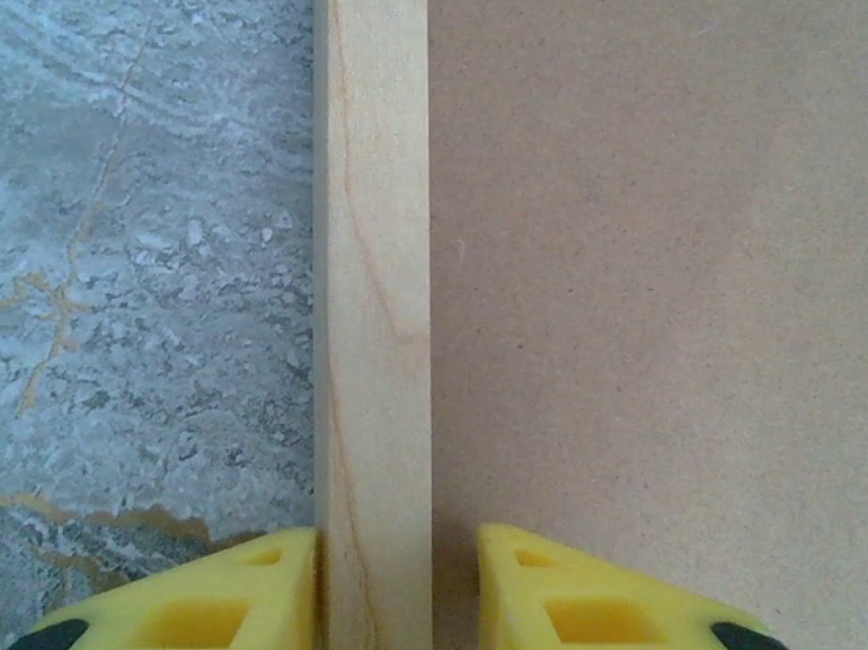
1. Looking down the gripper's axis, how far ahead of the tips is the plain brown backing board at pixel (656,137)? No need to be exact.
5 centimeters along the approach axis.
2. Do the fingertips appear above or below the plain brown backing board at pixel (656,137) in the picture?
In the picture, the fingertips are below the plain brown backing board at pixel (656,137).
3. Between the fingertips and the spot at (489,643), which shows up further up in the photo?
The fingertips are further up in the photo.
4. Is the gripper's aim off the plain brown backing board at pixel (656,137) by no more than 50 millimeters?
no
